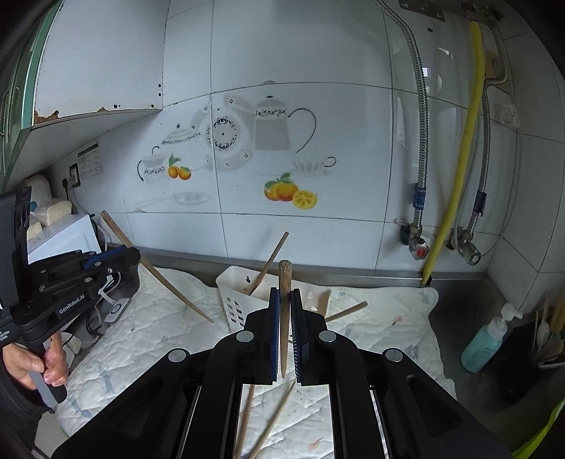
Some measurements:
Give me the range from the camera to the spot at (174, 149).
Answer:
about 39.8 centimetres
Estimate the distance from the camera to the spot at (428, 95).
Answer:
about 25.2 centimetres
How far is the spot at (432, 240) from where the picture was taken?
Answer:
about 37.1 centimetres
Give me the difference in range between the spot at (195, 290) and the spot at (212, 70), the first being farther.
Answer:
about 21.0 centimetres
